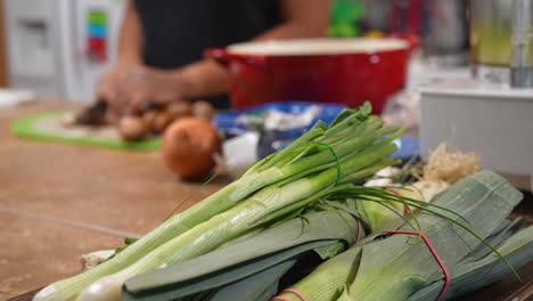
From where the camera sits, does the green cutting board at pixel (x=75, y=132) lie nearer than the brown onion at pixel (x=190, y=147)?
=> no
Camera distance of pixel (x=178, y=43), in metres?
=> 2.301
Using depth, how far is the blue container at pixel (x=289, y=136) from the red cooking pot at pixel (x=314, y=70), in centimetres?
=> 23.4
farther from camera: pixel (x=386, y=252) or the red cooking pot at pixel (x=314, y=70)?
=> red cooking pot at pixel (x=314, y=70)
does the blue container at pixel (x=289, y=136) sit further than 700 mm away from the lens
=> yes
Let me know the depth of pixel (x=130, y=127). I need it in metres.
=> 1.658
